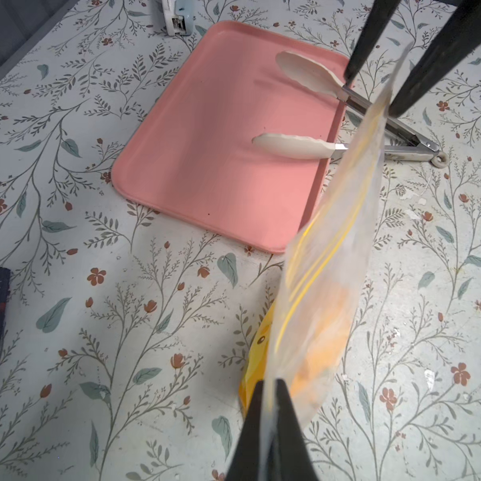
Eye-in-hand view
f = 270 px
Do you know how far the fingertips are from the pink tray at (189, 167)?
Answer: around 262 millimetres
